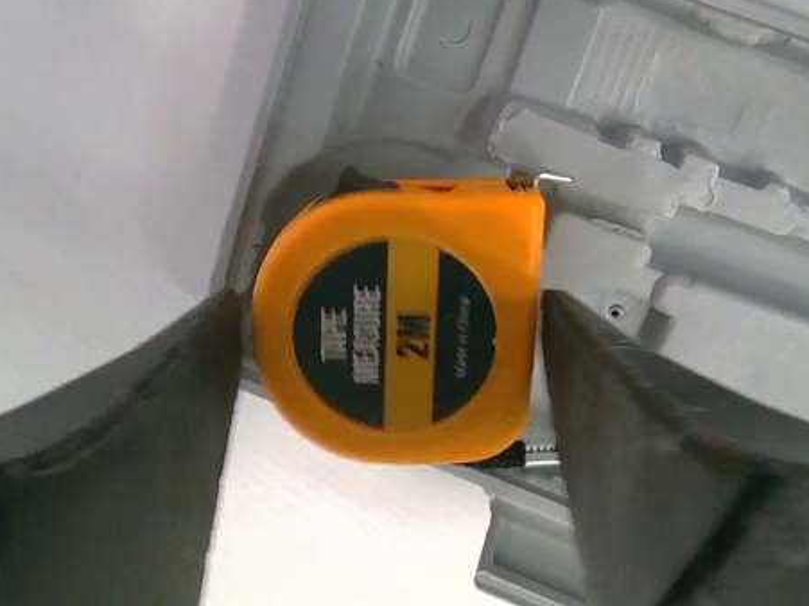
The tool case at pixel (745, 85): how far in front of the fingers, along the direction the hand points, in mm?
I'd say 40 millimetres.
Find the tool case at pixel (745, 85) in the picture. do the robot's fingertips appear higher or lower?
In the picture, the robot's fingertips appear lower than the tool case at pixel (745, 85).
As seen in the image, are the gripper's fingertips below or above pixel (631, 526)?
The gripper's fingertips appear above pixel (631, 526) in the image.
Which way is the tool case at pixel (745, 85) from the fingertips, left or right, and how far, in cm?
Probably 7.9 centimetres right.
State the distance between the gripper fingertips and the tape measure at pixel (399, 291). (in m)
My estimate: 0.020 metres.
